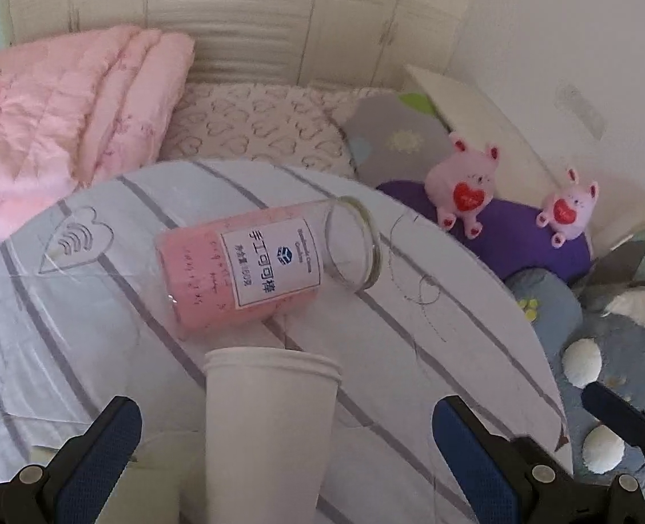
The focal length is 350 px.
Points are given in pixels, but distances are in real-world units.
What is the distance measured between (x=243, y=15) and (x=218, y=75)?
351 mm

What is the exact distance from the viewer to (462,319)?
0.269m

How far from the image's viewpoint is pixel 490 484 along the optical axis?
6.7 cm

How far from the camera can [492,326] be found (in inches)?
10.75

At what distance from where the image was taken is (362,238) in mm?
221

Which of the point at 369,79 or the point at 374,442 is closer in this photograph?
the point at 374,442

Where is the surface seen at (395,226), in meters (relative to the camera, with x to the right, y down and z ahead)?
(0.066, -0.033, 0.313)

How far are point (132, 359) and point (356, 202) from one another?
0.174m

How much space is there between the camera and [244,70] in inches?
61.40

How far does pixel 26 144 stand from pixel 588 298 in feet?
4.083

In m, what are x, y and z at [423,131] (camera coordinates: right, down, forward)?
(0.311, -0.396, 0.987)

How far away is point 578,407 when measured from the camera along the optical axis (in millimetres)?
490

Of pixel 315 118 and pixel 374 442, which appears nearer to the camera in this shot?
pixel 374 442

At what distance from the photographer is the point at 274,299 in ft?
0.632

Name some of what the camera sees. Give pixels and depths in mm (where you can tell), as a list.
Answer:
- clear jar (257, 270)
- white paper cup (266, 444): 127 mm
- round striped table (23, 332): 172 mm

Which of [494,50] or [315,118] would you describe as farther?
[494,50]

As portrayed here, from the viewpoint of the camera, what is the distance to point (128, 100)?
0.729 meters

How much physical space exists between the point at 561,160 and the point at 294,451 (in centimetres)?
131.3
